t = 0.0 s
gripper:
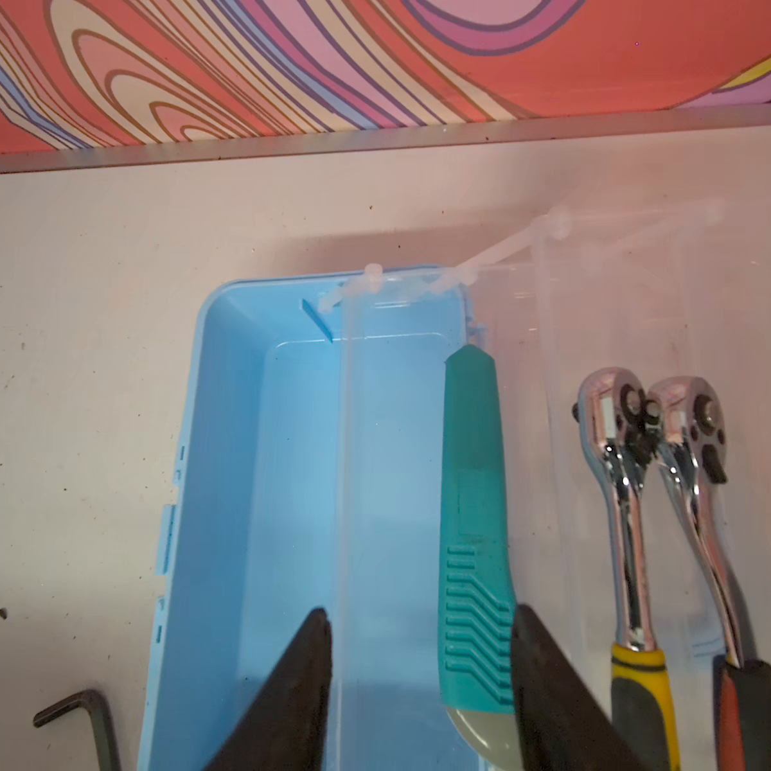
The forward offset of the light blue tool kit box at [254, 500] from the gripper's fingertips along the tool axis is 16.6 cm.
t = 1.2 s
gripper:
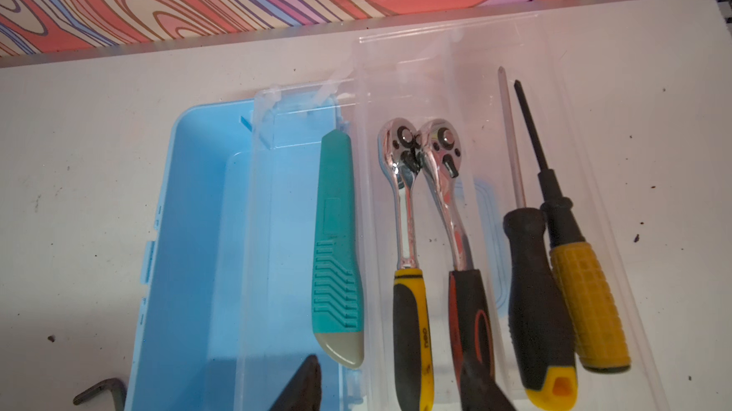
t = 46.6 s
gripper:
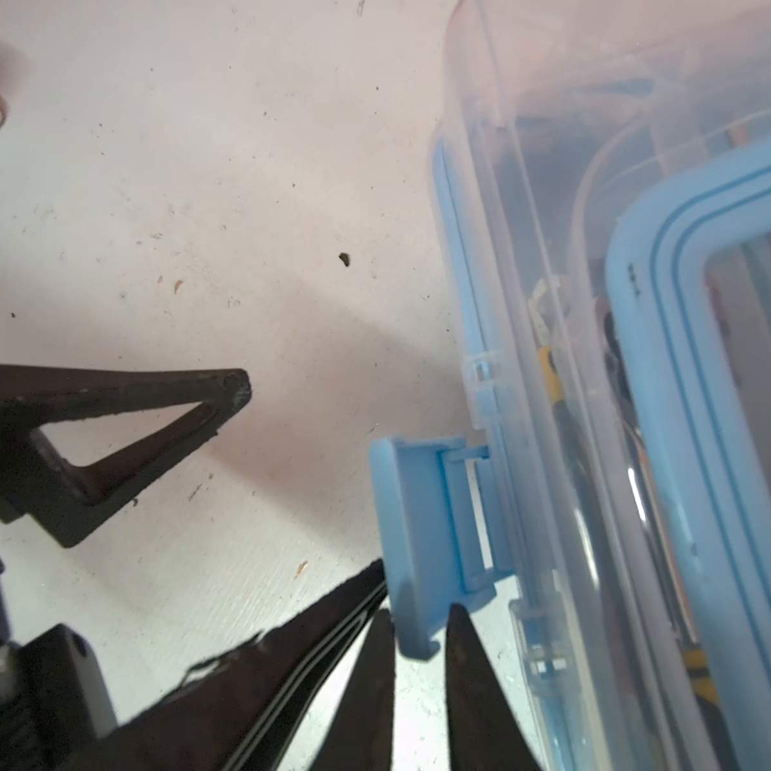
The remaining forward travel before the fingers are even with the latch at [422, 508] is 2.5 cm.
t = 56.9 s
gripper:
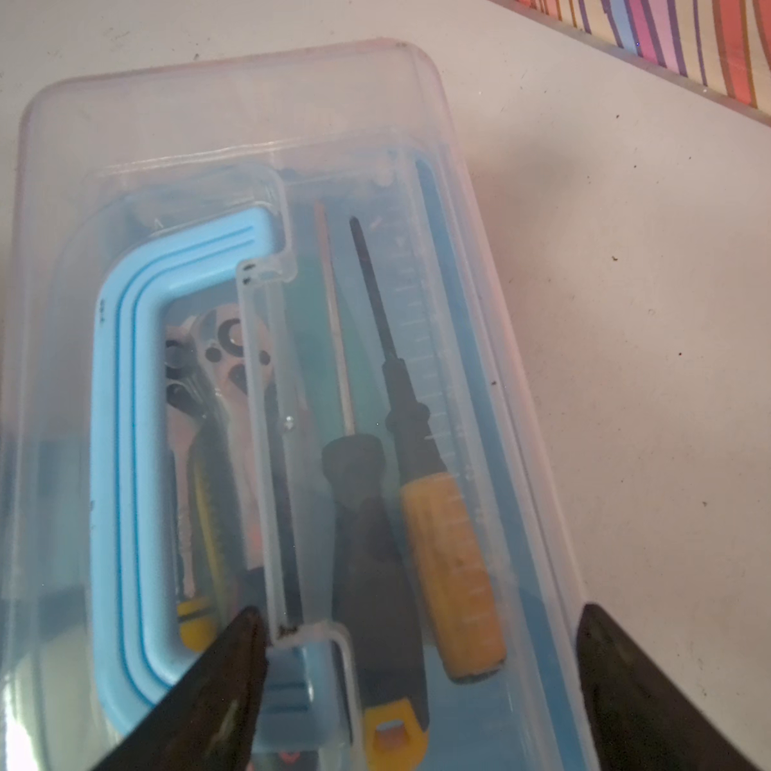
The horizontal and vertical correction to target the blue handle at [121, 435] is 7.5 cm to the left and 2.5 cm up.
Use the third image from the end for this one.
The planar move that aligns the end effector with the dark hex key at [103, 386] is 26.7 cm to the left and 17.5 cm down.
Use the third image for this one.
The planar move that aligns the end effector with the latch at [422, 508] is 0.4 cm to the right and 1.0 cm up.
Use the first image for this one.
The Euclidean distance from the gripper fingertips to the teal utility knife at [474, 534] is 9.2 cm.
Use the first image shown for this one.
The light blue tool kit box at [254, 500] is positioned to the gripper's left.
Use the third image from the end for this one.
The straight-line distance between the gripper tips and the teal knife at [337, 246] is 10.7 cm.
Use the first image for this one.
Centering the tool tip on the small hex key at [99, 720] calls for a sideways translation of 19.1 cm to the left.
